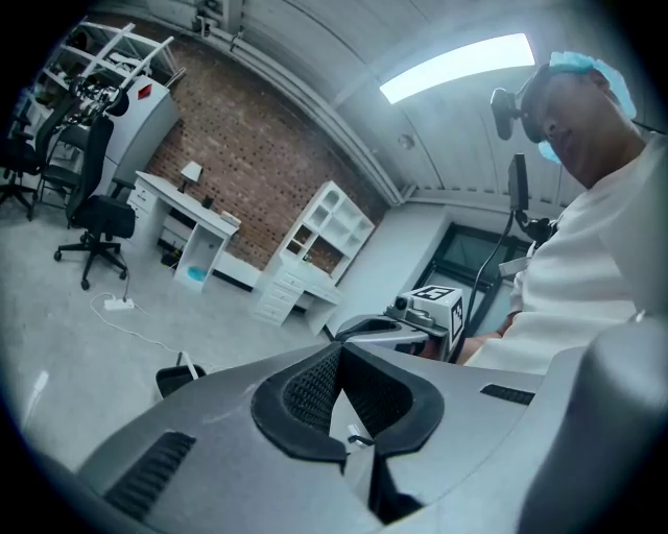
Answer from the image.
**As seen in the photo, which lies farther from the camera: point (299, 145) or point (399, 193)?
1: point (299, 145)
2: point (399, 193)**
2: point (399, 193)

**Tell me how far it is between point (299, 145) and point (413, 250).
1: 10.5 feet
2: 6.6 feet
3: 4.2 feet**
2: 6.6 feet

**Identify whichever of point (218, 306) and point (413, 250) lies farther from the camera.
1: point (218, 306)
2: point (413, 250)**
2: point (413, 250)

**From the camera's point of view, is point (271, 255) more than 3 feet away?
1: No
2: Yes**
2: Yes

